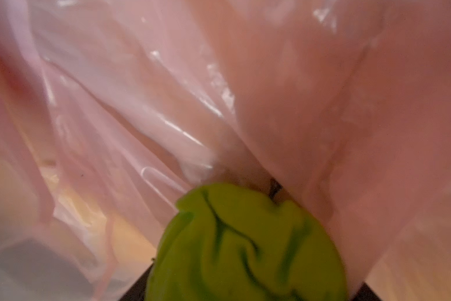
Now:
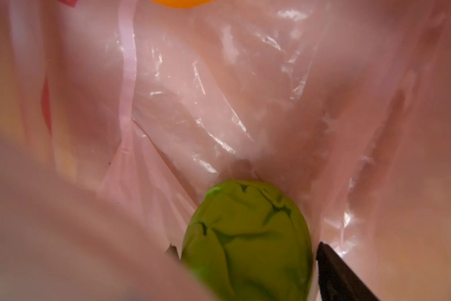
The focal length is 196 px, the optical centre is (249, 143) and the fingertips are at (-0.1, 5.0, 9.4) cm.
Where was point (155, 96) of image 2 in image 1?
[67, 10]
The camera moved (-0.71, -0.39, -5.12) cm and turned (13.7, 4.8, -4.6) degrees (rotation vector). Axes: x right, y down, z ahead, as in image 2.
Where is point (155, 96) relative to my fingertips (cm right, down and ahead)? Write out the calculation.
Match in image 1: (67, 10)
Lens distortion: small
Corrected for the turn = (67, 10) rotated by (-13.7, -4.8, 4.6) degrees = (71, 49)
Shift in x = 71 - 155 = -84 px
Pixels from centre = 71 - 249 = -178 px
Depth = (focal length * move right - pixels from centre * move ahead) / shift = (196 * (-0.71) - (-178) * (-5.12)) / (-84) = (-139.16 - 911.36) / (-84) = -1050.52 / (-84) = 12.5 cm
Right of the camera ≈ -6.0 cm
Down from the camera ≈ -2.8 cm
Offset = (right, down, depth) - fingertips = (-6.0, -2.8, 12.5) - (-0.1, 5.0, 9.4) = (-5.9, -7.8, 3.1) cm
Would closing now pinch that exact spot? no
